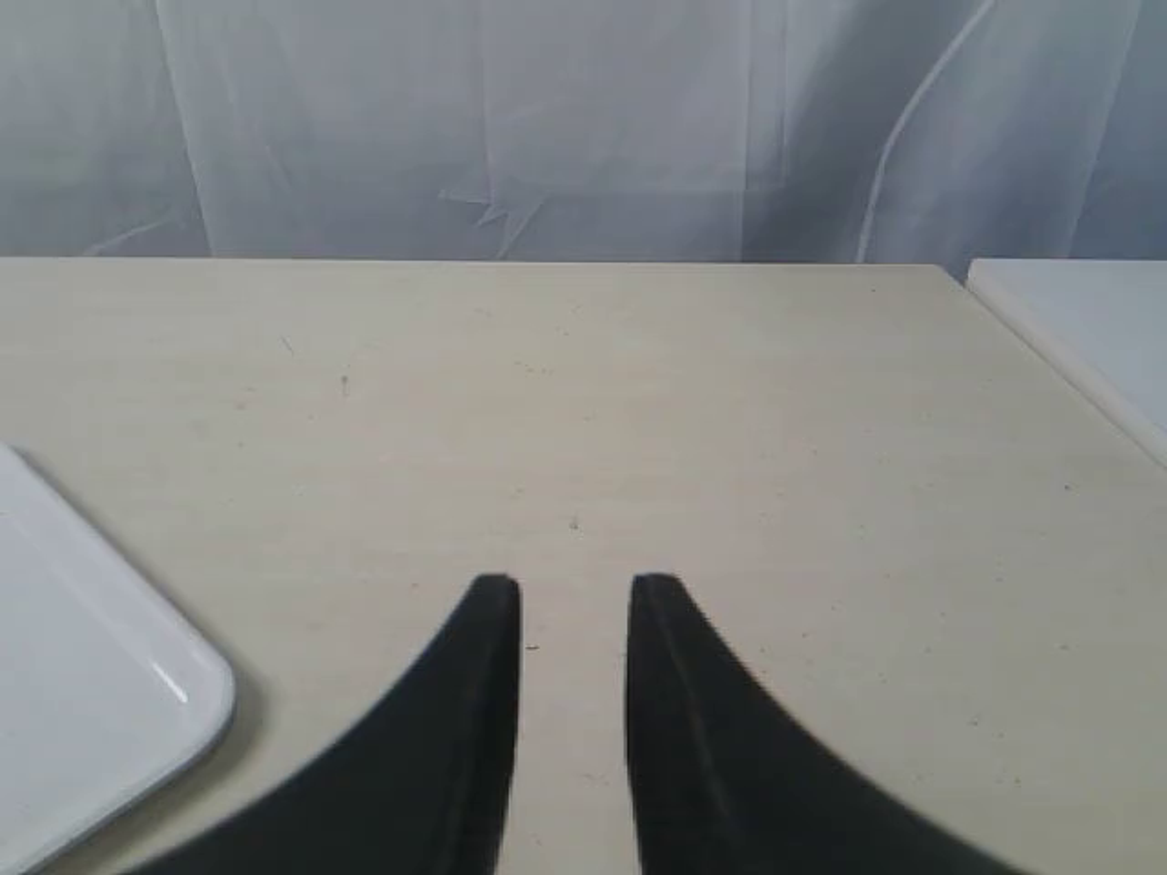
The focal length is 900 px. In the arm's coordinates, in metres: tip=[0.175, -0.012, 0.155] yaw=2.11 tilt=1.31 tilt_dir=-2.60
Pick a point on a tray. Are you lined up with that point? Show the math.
Tray: at (92, 713)
Spot straight below the gripper: below the image
Error right in the image ≈ -0.163 m
Error up in the image ≈ 0.116 m
Image right, in the arm's axes = (cos(yaw), sin(yaw)) = (cos(2.11), sin(2.11)) = (-0.513, 0.858)
Image up, in the arm's axes = (-sin(yaw), cos(yaw)) = (-0.858, -0.513)
Move = error right × image right + error up × image up = -0.163 × (-0.513, 0.858) + 0.116 × (-0.858, -0.513) = (-0.016, -0.199) m
New position = tip + move = (0.175, -0.012) + (-0.016, -0.199) = (0.159, -0.211) m
Length of the move = √((-0.016)² + (-0.199)²) = 0.200 m
Lined up (within 0.02 m)? 0.200 ≥ 0.02, so no
